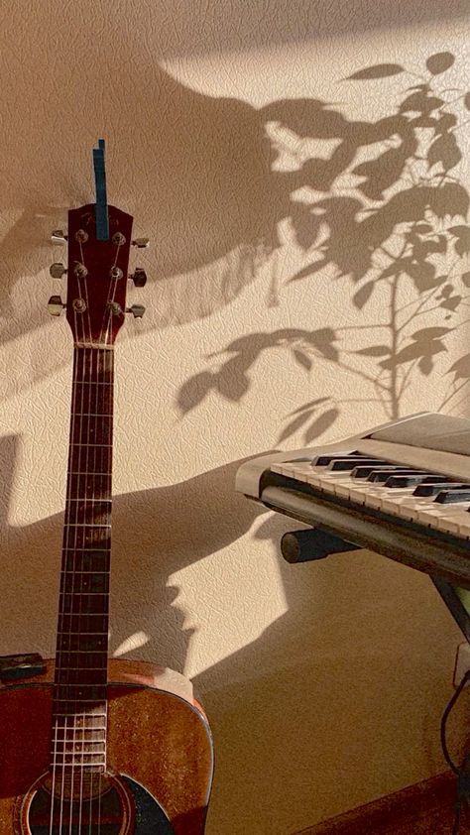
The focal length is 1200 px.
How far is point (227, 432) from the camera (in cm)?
161.9
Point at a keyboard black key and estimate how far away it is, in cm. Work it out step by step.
Position in the image: (392, 471)
Endpoints: (367, 477), (426, 473)
Size in the image = √((426 - 367)² + (477 - 473)²) = 59 px
Actual size ≈ 6.3 cm
Depth = focal length × actual size / size in the image = 1200 × 6.3 / 59 = 128.1 cm
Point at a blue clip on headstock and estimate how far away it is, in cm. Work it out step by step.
Position in the image: (100, 192)
Endpoints: (99, 139), (103, 240)
Size in the image = √((103 - 99)² + (240 - 139)²) = 101 px
Actual size ≈ 11.0 cm
Depth = focal length × actual size / size in the image = 1200 × 11.0 / 101 = 130.7 cm
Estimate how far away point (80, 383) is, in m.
1.36
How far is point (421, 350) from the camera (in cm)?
179.3
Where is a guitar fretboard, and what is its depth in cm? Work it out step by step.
Position in the image: (84, 569)
Endpoints: (78, 766), (93, 349)
Size in the image = √((93 - 78)² + (766 - 349)²) = 417 px
Actual size ≈ 46.6 cm
Depth = focal length × actual size / size in the image = 1200 × 46.6 / 417 = 134.1 cm
